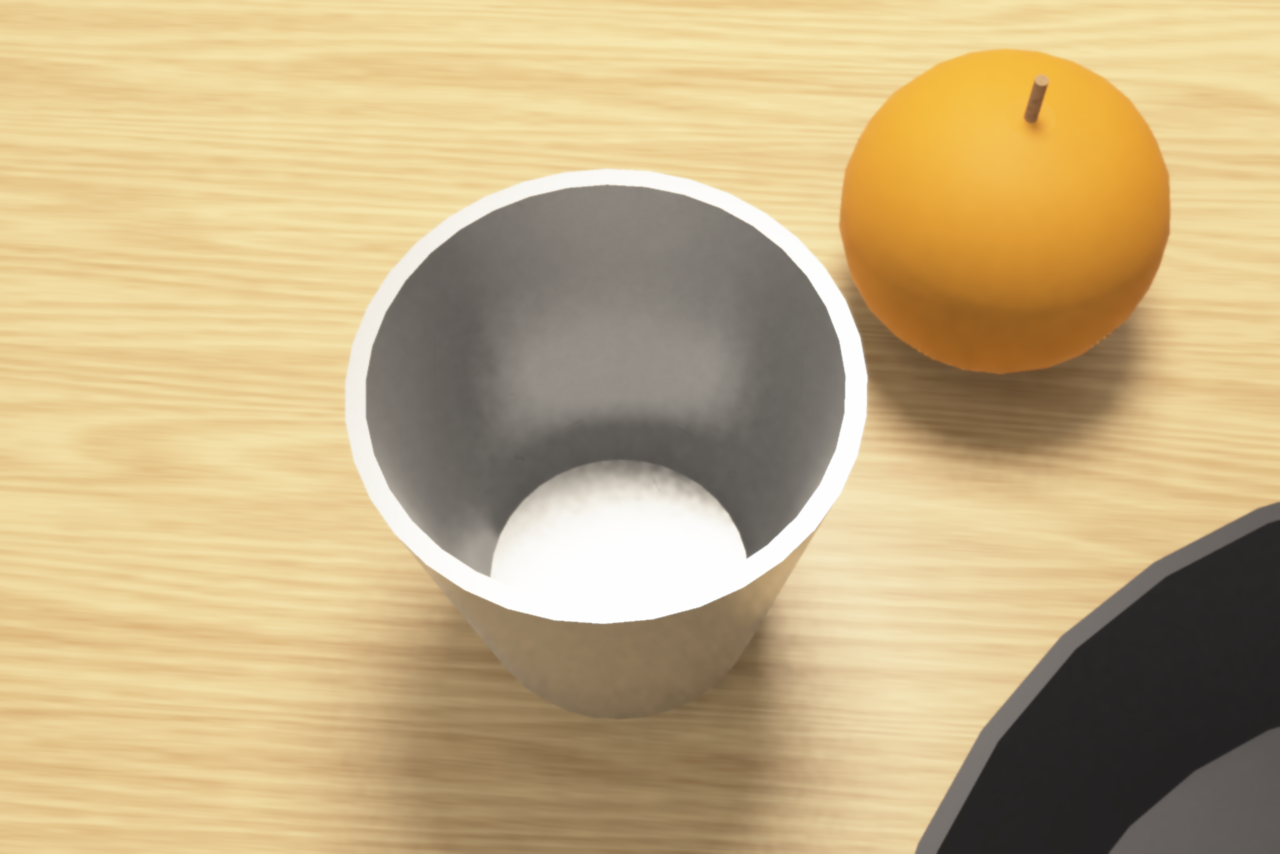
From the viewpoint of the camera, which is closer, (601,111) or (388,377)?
(388,377)

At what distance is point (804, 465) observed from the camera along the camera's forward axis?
268 mm

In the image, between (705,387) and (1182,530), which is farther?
(1182,530)

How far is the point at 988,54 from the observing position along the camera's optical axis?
30.7 cm

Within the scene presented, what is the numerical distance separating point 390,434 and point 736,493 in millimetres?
79

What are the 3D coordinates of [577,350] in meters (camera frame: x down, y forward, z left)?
(-0.014, 0.295, 0.011)

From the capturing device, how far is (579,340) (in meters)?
0.293

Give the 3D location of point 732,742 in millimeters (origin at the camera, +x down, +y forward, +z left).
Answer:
(58, 299, -17)

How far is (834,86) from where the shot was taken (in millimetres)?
372

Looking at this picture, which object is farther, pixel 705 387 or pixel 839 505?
pixel 839 505

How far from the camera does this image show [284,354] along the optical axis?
13.39 inches

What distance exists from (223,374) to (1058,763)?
183 millimetres

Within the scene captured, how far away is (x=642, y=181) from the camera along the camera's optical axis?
263 mm

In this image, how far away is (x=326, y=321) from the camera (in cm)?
34.4

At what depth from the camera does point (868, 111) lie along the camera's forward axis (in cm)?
36.8

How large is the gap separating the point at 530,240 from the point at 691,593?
72 mm

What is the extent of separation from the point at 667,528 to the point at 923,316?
0.063m
